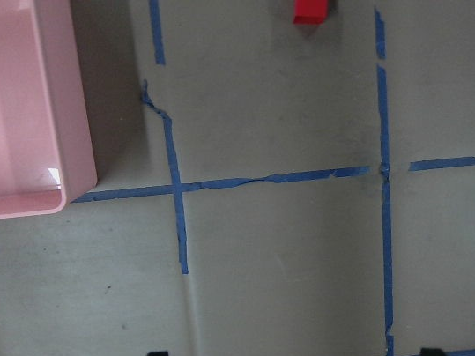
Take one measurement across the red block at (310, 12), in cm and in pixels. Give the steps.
Real size ≈ 3.1 cm
Edge pixels: (295, 12), (326, 12)
Size in the image = 326 - 295 = 31 px
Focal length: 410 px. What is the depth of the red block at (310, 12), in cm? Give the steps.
Distance from the camera = focal length · real size / size in the image = 410 · 3.1 / 31 = 41.0 cm
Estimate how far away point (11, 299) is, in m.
0.487
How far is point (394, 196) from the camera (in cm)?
47.3
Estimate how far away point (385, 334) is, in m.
0.505
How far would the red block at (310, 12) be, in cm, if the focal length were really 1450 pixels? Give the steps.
Distance from the camera = focal length · real size / size in the image = 1450 · 3.1 / 31 = 145.0 cm
